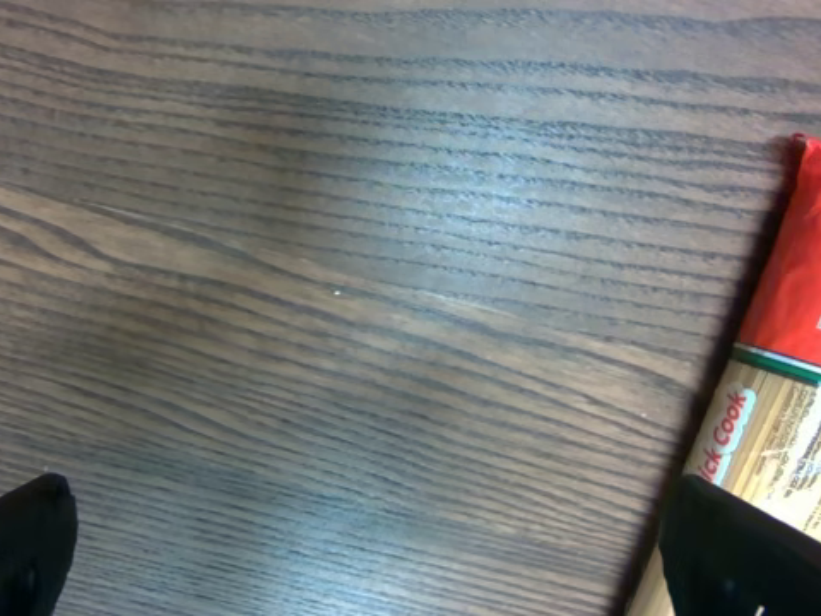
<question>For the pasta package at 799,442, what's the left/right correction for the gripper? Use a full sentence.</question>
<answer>The left/right displacement of the pasta package at 799,442 relative to the tool tip is 13.4 cm to the right.</answer>
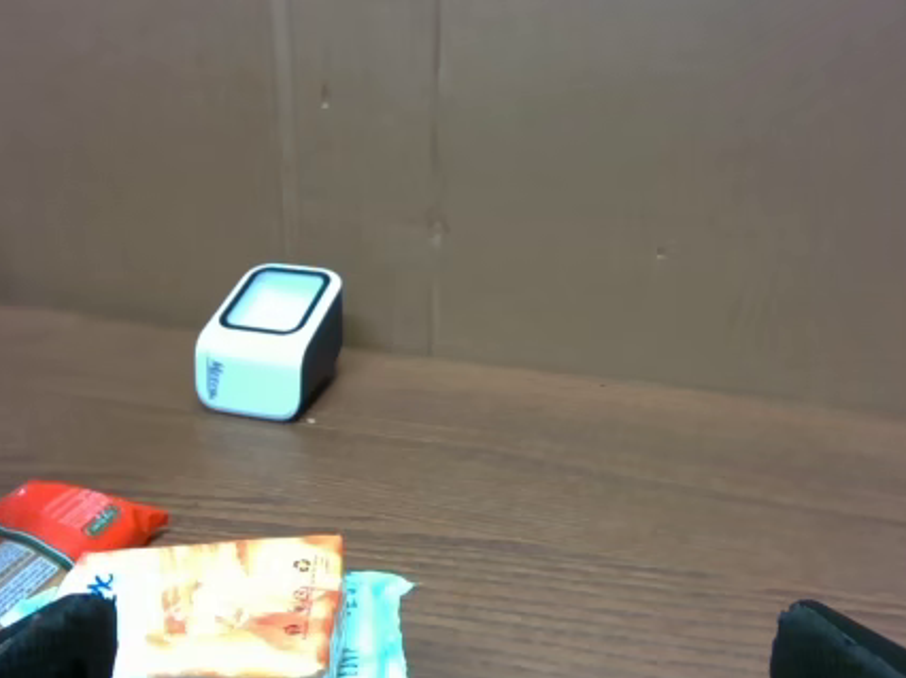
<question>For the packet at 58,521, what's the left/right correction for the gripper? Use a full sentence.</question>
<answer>The left/right displacement of the packet at 58,521 relative to the tool tip is 20.5 cm to the left.</answer>
